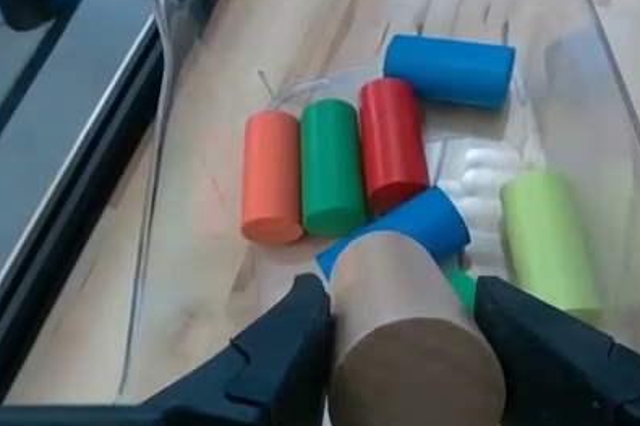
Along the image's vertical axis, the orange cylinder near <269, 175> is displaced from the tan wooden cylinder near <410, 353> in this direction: up.
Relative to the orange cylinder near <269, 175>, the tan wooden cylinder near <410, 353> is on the right in the image.
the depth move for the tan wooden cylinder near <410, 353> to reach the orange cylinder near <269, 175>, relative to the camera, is farther
